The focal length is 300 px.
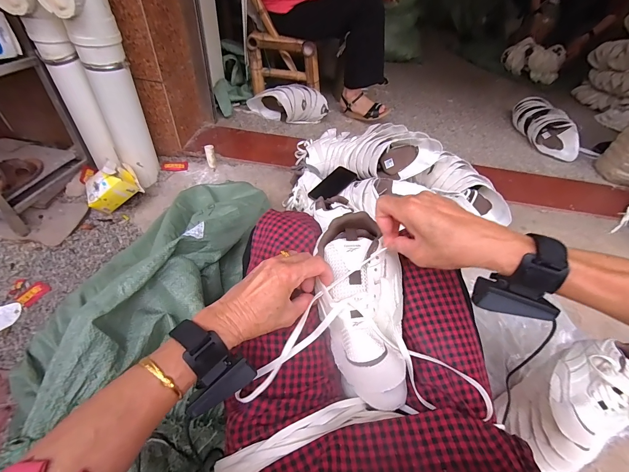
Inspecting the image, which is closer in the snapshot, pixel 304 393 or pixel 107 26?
pixel 304 393

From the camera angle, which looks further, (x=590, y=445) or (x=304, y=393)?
(x=590, y=445)

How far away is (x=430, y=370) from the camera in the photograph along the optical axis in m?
0.37

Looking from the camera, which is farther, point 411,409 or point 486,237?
point 411,409

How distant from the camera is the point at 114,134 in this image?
0.95m

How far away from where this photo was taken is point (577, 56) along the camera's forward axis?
5.764 ft

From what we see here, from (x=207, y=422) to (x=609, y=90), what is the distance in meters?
2.31

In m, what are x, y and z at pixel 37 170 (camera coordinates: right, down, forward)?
(-0.894, -0.211, 0.964)

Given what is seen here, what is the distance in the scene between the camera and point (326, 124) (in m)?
1.33

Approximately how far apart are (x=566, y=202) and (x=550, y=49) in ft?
4.22

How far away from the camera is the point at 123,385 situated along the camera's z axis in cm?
24.6

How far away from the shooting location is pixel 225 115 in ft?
4.22

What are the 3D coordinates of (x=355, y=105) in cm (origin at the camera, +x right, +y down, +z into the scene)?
(18.1, -57.2, 131.5)

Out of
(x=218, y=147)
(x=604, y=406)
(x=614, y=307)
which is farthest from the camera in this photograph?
(x=218, y=147)

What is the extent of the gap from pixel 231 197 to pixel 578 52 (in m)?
2.23

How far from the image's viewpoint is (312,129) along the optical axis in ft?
4.24

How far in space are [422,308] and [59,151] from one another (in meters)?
1.31

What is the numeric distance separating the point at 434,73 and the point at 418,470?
80.53 inches

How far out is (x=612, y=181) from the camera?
120.1 cm

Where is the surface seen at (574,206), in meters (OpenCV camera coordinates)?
(0.936, -0.107, 1.073)

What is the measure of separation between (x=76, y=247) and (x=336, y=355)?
92.3 cm

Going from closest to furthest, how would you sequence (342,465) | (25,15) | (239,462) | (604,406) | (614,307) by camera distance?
(614,307), (342,465), (239,462), (604,406), (25,15)

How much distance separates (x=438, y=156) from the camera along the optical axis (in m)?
0.92
